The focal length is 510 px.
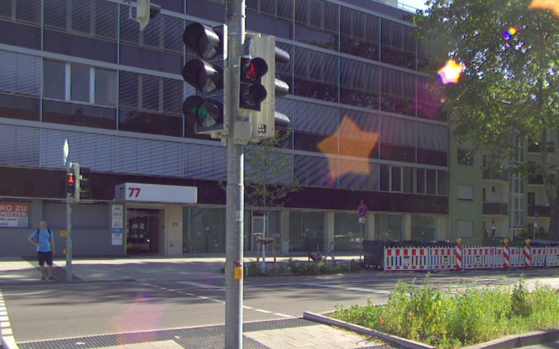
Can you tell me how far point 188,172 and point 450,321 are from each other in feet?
74.9

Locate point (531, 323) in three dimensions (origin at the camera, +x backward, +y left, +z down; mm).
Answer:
(-7307, -3617, 2065)

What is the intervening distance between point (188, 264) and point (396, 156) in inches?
818

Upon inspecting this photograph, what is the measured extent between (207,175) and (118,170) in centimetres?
499

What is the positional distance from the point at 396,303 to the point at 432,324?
1.15 meters

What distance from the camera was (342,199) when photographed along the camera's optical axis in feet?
112

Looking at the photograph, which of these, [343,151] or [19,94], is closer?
[19,94]

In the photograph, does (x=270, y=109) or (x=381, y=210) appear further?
(x=381, y=210)

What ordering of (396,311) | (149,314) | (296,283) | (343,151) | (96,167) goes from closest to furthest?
(396,311), (149,314), (296,283), (96,167), (343,151)

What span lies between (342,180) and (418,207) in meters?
7.59

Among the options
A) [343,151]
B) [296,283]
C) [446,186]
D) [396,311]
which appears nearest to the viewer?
[396,311]

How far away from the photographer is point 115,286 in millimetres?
13350

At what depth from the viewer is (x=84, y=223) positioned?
2606 centimetres

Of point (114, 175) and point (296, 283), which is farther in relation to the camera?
point (114, 175)

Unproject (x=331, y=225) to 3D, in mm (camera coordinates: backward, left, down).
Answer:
(-34261, -3478, 3262)

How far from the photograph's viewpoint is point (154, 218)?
29.9 meters

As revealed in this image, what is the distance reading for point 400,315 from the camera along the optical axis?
6.98m

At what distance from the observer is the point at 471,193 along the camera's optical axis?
42201mm

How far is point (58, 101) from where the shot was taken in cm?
2518

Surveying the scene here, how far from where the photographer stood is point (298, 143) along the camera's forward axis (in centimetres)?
3265

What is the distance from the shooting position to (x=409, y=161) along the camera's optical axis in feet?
123

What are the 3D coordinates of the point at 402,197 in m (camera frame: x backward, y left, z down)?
(-37.31, -8.84, 1.61)

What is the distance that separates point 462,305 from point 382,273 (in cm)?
1254
